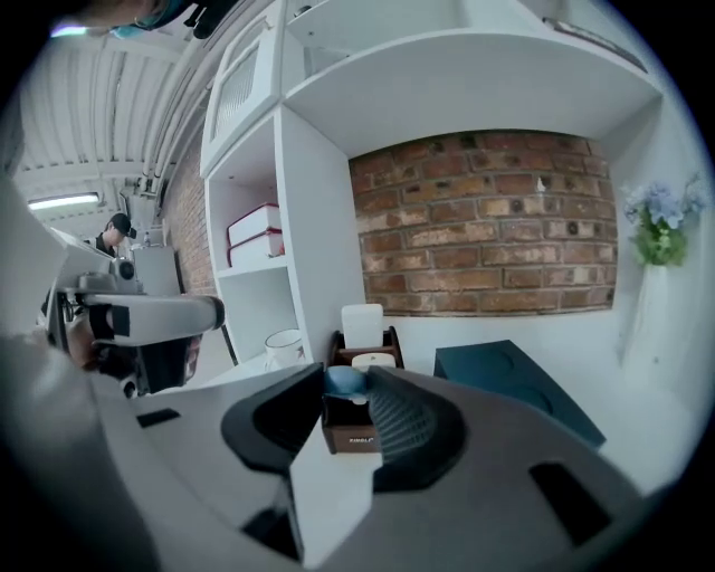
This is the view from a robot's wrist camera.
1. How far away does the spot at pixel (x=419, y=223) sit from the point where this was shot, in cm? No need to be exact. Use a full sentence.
The spot at pixel (x=419, y=223) has a depth from the camera of 41 cm.
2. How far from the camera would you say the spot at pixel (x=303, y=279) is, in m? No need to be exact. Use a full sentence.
The spot at pixel (x=303, y=279) lies at roughly 0.23 m from the camera.
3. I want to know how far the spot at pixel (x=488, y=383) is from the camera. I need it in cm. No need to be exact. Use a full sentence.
Seen from the camera, the spot at pixel (x=488, y=383) lies at a depth of 16 cm.
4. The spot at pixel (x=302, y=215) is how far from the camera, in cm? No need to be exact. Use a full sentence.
Looking through the camera, the spot at pixel (x=302, y=215) is about 23 cm away.
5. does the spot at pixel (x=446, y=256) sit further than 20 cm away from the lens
yes
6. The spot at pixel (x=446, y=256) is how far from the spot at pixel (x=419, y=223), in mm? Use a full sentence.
The estimated distance from the spot at pixel (x=446, y=256) to the spot at pixel (x=419, y=223) is 109 mm.
